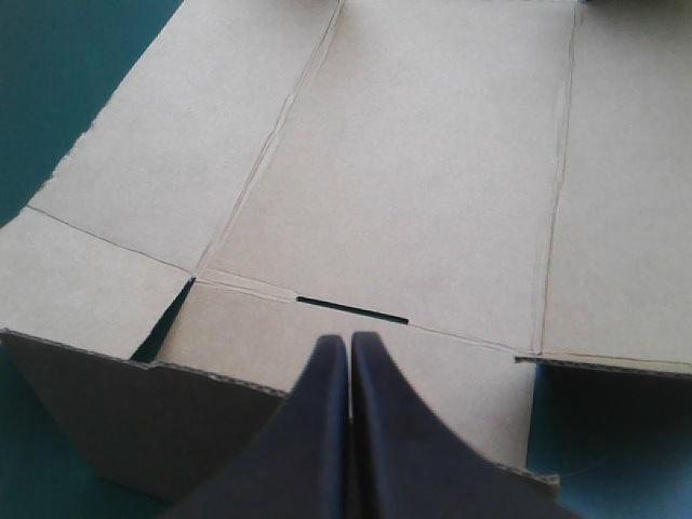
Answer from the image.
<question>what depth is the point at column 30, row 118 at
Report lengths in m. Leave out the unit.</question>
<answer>0.406</answer>
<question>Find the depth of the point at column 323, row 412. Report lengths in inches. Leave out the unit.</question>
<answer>3.3</answer>
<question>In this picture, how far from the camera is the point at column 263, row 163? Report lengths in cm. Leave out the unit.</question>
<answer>34.4</answer>
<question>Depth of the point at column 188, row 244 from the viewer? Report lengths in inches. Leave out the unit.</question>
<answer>12.6</answer>
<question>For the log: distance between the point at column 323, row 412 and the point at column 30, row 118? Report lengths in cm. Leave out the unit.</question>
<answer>41.2</answer>
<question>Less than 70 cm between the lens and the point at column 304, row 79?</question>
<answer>Yep.</answer>
